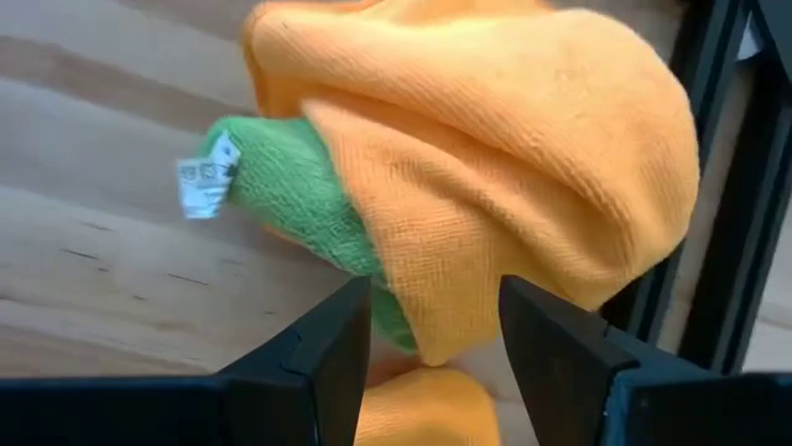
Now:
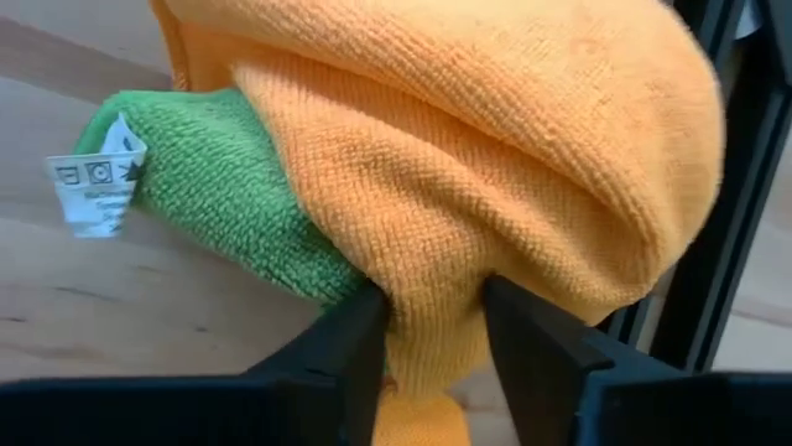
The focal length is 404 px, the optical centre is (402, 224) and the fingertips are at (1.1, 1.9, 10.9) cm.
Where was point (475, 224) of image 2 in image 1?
[478, 211]
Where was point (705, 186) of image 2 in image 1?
[675, 184]
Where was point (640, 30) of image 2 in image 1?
[615, 60]
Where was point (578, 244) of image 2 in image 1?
[564, 230]
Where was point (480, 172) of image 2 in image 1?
[483, 172]
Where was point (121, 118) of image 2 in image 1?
[225, 133]
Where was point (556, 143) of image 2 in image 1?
[539, 148]
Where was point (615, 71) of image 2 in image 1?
[591, 93]
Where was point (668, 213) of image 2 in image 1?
[642, 206]
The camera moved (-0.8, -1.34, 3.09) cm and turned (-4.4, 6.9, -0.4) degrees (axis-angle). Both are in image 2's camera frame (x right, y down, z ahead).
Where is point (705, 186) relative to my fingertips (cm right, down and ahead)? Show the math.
In image 1: (675, 184)
Lens distortion: small
With the camera's turn undone = (675, 184) rotated by (4.4, -6.9, 0.4) degrees = (612, 158)
Parallax in x = 612 - 705 = -93 px
Pixels from centre = 612 - 402 = 210 px
Depth = (focal length * move right - pixels from centre * move ahead) / parallax = (404 * (-0.8) - 210 * 3.09) / (-93) = (-323.2 - 648.9) / (-93) = -972.1 / (-93) = 10.5 cm
Right of the camera = (x - centre x) * depth / focal length = (705 - 402) * 10.5 / 404 = 7.9 cm
Down from the camera = (y - centre y) * depth / focal length = (186 - 224) * 10.5 / 404 = -1.0 cm
Offset = (right, down, depth) - fingertips = (7.9, -1.0, 10.5) - (1.1, 1.9, 10.9) = (6.8, -2.9, -0.4) cm
Between the fingers? no
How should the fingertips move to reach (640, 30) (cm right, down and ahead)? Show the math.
In image 1: (615, 60)
Lens distortion: small
With the camera's turn undone = (615, 60) rotated by (4.4, -6.9, 0.4) degrees = (563, 34)
Parallax in x = 563 - 640 = -77 px
Pixels from centre = 563 - 402 = 161 px
Depth = (focal length * move right - pixels from centre * move ahead) / parallax = (404 * (-0.8) - 161 * 3.09) / (-77) = (-323.2 - 497.49) / (-77) = -820.69 / (-77) = 10.7 cm
Right of the camera = (x - centre x) * depth / focal length = (640 - 402) * 10.7 / 404 = 6.3 cm
Down from the camera = (y - centre y) * depth / focal length = (30 - 224) * 10.7 / 404 = -5.1 cm
Offset = (right, down, depth) - fingertips = (6.3, -5.1, 10.7) - (1.1, 1.9, 10.9) = (5.2, -7.0, -0.2) cm
Between the fingers? no
